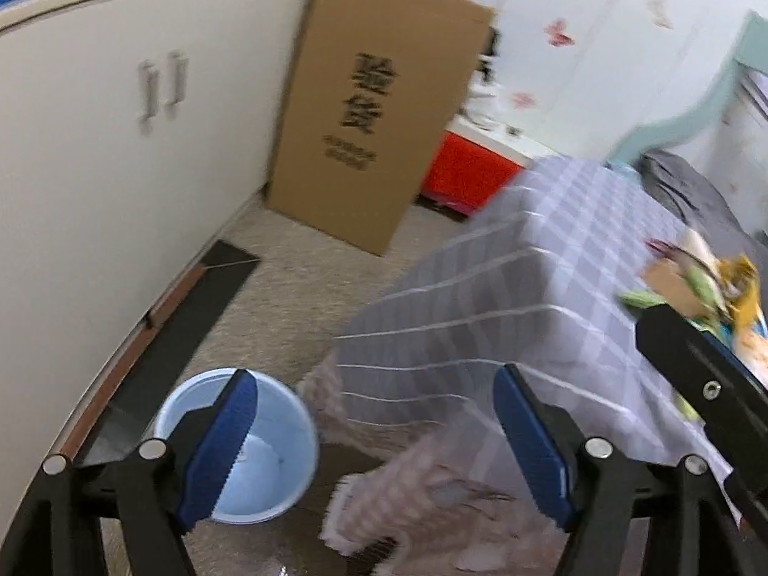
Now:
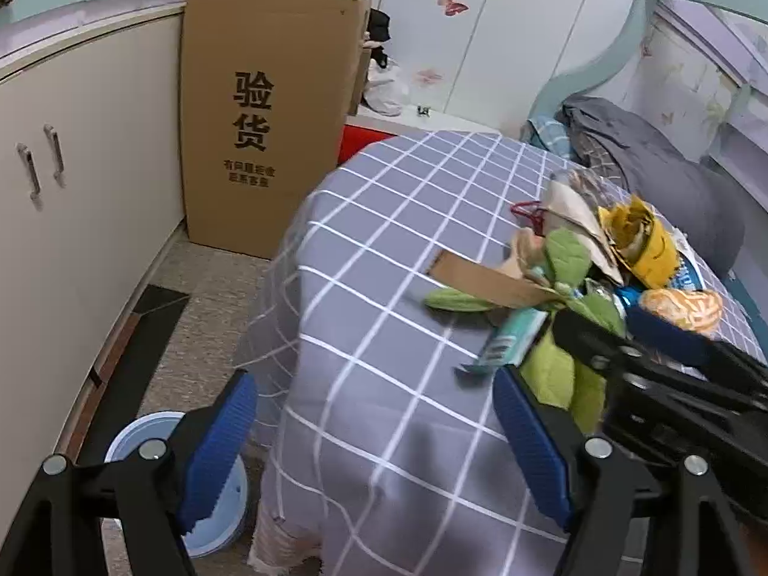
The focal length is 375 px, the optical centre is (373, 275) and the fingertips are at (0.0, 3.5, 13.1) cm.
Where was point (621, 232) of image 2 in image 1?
[726, 280]
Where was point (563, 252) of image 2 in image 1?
[702, 284]
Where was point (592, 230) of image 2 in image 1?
[714, 273]
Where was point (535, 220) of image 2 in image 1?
[666, 256]
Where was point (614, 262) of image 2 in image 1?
[723, 301]
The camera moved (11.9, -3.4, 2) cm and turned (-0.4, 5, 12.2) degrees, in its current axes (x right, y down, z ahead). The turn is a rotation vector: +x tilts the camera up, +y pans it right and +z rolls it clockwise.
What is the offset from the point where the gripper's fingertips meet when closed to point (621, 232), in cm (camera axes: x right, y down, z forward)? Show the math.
Match in image 1: (726, 280)
Lens distortion: too large to triangulate
Depth ≈ 24.7 cm
Right of the camera ≈ 19.6 cm
Down from the camera ≈ -3.4 cm
Offset = (right, down, depth) - fingertips = (19.6, -3.4, 24.7) - (0.0, 3.5, 13.1) = (19.6, -6.9, 11.6) cm
Between the fingers? no
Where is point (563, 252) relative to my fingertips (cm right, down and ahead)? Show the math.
Match in image 1: (702, 284)
Lens distortion: too large to triangulate
Depth ≈ 21.6 cm
Right of the camera ≈ 12.1 cm
Down from the camera ≈ -1.4 cm
Offset = (right, down, depth) - fingertips = (12.1, -1.4, 21.6) - (0.0, 3.5, 13.1) = (12.1, -4.9, 8.5) cm
Between the fingers? no
